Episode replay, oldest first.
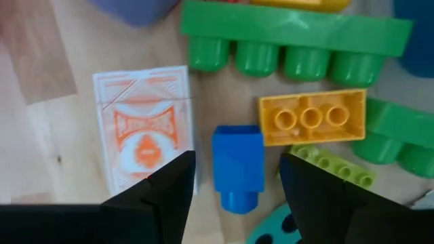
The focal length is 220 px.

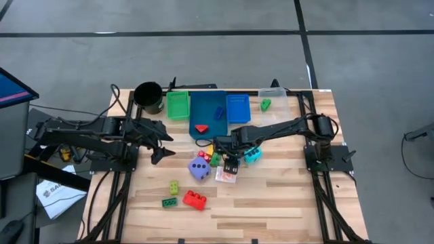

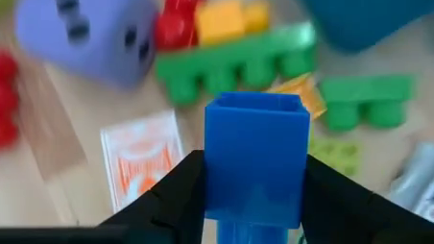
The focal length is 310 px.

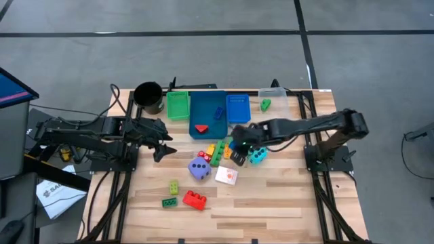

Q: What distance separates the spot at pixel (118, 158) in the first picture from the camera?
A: 15.8 cm.
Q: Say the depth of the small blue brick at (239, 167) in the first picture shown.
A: 14.0 cm.
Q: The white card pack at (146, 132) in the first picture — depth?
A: 15.4 cm.
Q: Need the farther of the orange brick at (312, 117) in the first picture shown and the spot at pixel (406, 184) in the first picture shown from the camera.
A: The spot at pixel (406, 184) in the first picture shown.
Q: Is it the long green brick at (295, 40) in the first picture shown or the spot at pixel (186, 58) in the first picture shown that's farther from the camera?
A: The spot at pixel (186, 58) in the first picture shown.
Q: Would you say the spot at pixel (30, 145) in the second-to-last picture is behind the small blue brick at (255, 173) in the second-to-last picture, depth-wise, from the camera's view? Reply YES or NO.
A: YES.
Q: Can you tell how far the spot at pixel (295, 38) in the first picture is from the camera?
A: 12.5 cm.
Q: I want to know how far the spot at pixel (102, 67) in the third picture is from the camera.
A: 21.8 cm.
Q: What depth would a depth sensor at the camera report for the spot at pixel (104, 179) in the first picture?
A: 18.2 cm.
